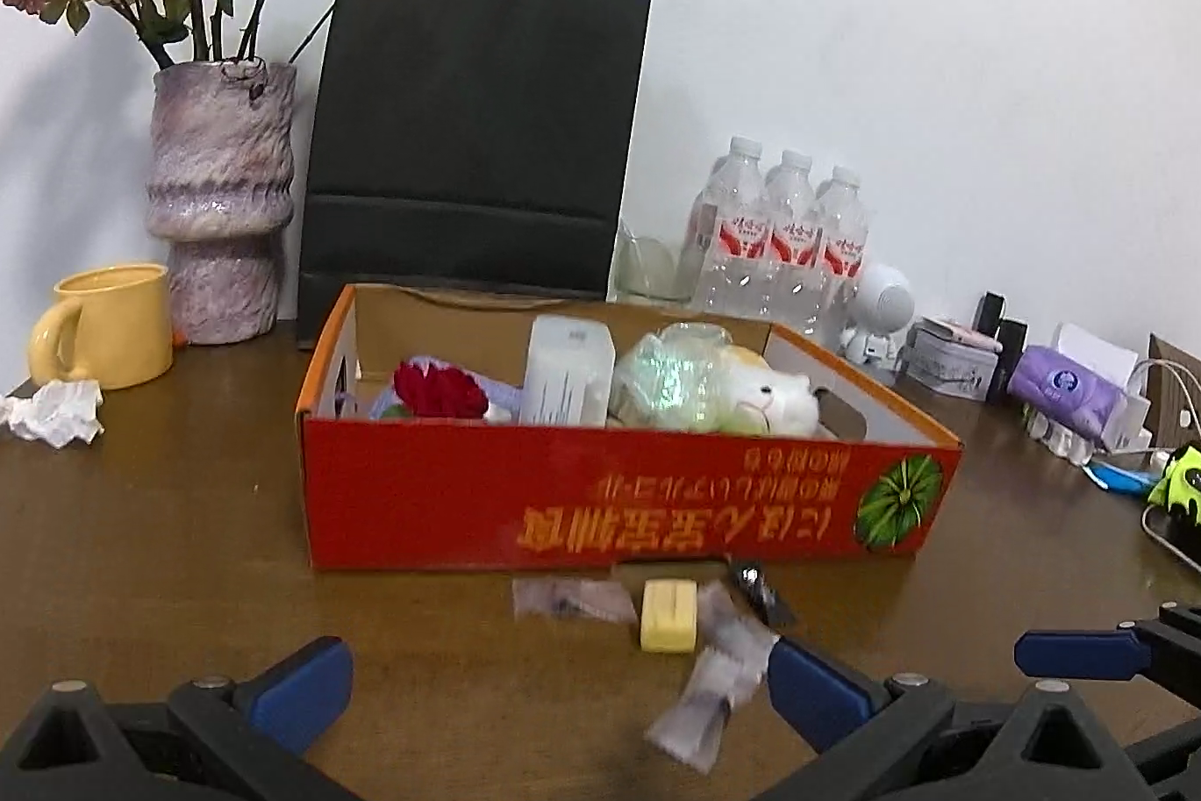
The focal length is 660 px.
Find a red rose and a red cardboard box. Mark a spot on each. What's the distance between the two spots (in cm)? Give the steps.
Red rose: pixel (435, 394), depth ≈ 30.9 cm
Red cardboard box: pixel (396, 492), depth ≈ 25.1 cm
Offset in the image plane ≈ 4.6 cm
Depth offset = 30.9 − 25.1 = 5.8 cm
Straight-line distance = √(offset in the image plane² + depth offset²) = √(4.6² + 5.8²) = 7.4 cm
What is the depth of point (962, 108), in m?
0.617
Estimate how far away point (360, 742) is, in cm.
19.3
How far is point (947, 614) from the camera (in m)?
0.297
